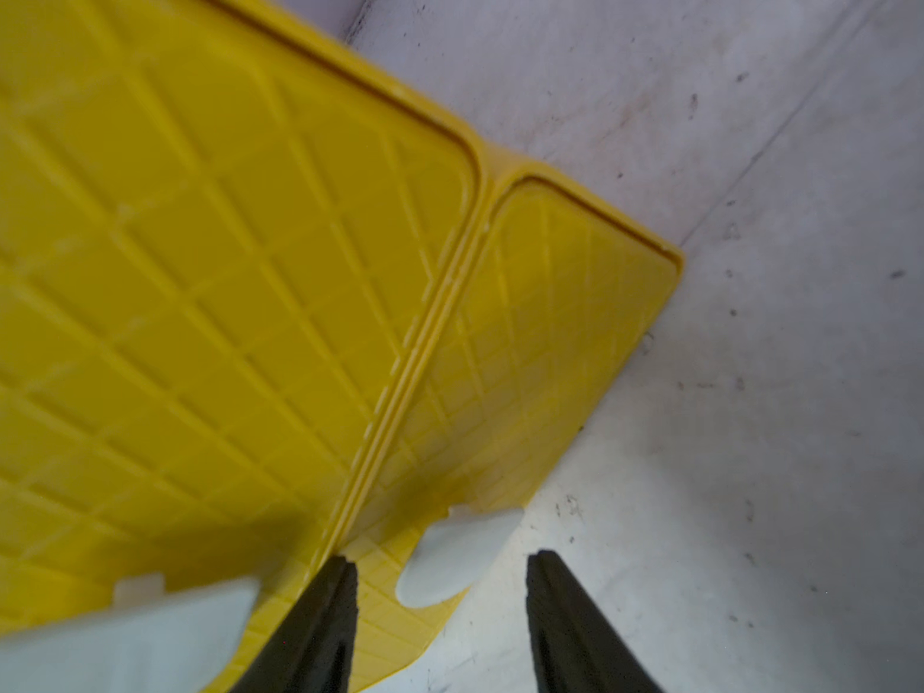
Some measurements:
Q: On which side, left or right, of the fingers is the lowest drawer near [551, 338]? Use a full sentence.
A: With respect to the fingers, the lowest drawer near [551, 338] is located on the right.
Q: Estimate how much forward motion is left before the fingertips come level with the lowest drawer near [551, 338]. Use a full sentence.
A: Only counting the approach direction, the lowest drawer near [551, 338] is forward of the fingertip plane by 2.1cm.
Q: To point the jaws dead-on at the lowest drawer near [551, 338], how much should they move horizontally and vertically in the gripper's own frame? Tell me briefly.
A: Go 2.6cm to the right and 4.8cm up.
